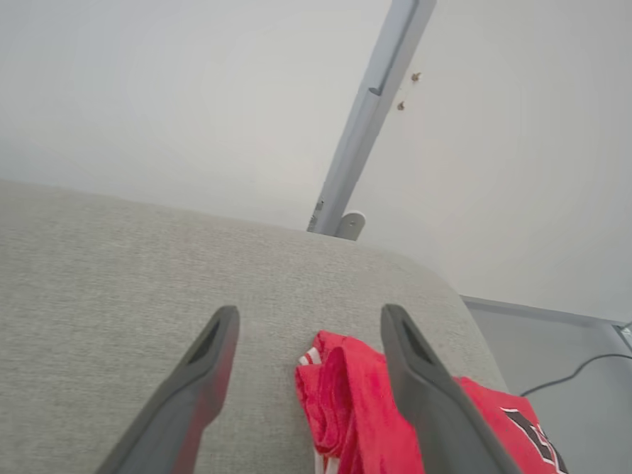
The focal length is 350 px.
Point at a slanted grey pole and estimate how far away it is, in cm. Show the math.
Pixel: (369, 114)
Opposite edges: (351, 106), (385, 121)
Size in the image = sqrt((385 - 351)^2 + (121 - 106)^2) = 37 px
Real size: about 5.3 cm
Distance from the camera = focal length * real size / size in the image = 350 * 5.3 / 37 = 50.1 cm
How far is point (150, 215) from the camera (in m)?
0.32
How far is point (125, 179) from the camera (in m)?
0.46
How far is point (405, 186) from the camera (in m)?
0.59
